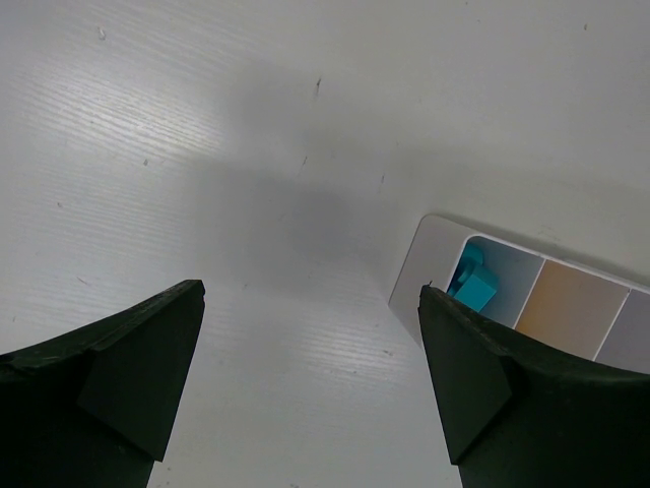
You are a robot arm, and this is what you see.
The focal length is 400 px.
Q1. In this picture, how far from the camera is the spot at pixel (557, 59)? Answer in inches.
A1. 12.6 in.

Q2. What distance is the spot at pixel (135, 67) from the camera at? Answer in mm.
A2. 260 mm.

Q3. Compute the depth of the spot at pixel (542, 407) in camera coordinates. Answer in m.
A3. 0.064 m.

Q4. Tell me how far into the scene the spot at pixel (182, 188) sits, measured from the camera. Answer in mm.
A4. 286 mm.

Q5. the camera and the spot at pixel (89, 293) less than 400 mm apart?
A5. Yes.

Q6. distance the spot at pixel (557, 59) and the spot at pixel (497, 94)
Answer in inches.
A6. 2.3 in.

